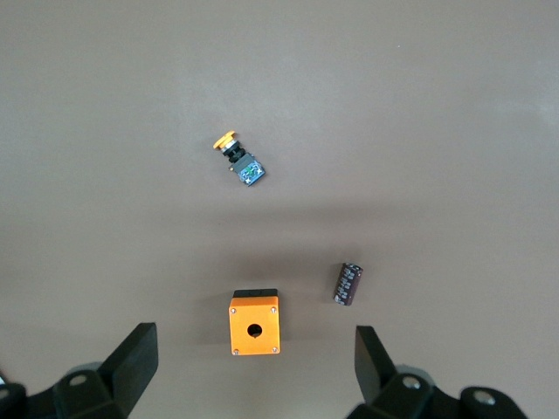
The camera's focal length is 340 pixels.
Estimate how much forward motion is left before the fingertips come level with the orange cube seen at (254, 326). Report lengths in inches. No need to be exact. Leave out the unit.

13

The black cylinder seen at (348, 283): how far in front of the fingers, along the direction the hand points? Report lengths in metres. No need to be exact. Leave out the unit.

0.35

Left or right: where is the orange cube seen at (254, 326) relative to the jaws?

left

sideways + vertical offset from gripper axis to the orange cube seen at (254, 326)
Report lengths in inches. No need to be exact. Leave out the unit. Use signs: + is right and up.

-1, -6

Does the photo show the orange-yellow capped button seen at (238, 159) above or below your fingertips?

above

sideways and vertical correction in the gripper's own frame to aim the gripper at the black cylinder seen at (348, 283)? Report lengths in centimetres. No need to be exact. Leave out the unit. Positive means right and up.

12, -9

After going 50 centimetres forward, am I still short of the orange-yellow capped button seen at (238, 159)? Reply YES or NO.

NO

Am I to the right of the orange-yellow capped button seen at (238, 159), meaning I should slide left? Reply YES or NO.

YES

